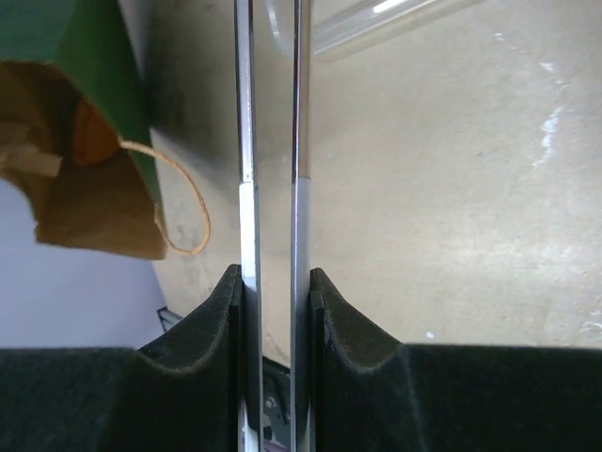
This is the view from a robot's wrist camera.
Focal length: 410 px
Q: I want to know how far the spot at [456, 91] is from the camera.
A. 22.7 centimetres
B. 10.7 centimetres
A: A
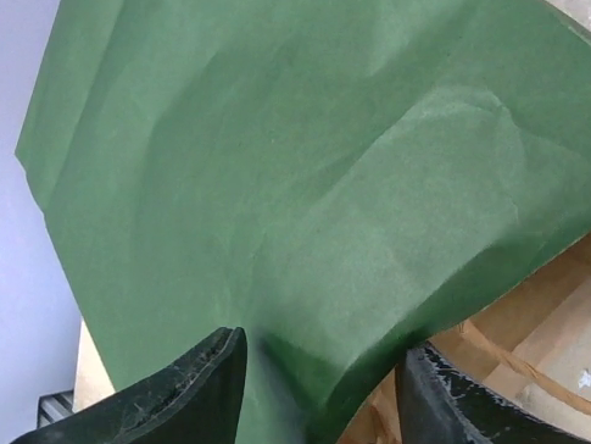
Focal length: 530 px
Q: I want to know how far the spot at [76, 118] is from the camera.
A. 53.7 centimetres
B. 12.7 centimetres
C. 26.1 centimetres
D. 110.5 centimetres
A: C
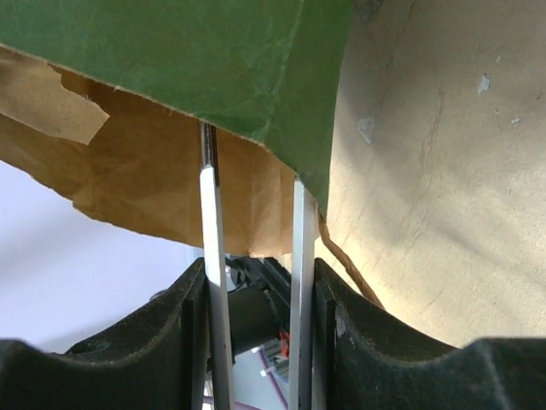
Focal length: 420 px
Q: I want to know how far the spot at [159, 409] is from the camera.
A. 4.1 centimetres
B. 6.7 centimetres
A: B
